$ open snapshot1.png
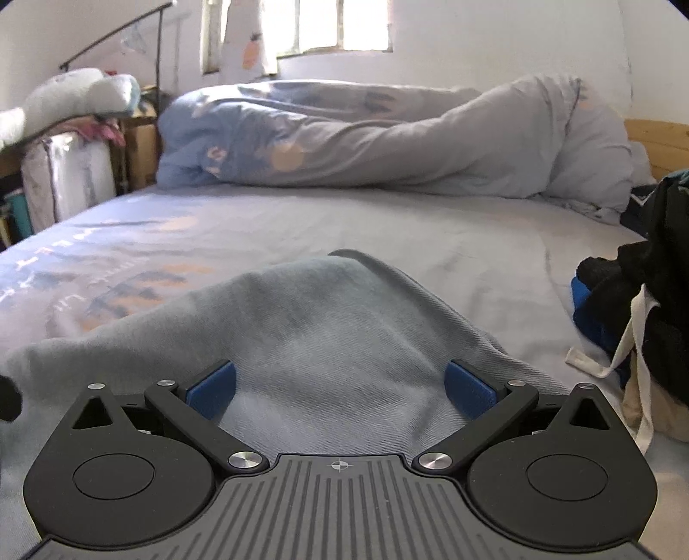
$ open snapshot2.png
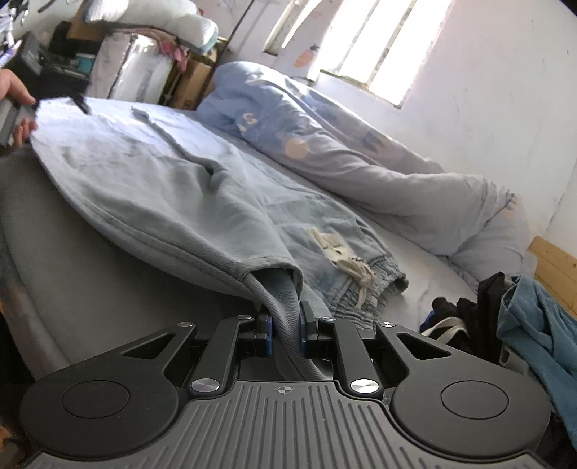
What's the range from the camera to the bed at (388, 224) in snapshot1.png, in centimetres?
45

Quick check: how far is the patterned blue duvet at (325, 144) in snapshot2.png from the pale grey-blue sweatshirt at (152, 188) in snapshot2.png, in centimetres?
61

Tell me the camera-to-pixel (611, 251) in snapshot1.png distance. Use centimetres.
40

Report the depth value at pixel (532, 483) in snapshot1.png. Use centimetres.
4

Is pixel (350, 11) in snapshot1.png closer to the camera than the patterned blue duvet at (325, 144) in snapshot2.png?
No.

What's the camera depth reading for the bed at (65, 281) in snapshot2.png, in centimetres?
17

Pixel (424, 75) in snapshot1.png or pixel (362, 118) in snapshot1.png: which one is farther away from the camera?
pixel (424, 75) in snapshot1.png

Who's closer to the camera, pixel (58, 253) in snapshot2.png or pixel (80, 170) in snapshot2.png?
pixel (58, 253) in snapshot2.png

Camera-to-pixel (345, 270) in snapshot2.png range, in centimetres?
31

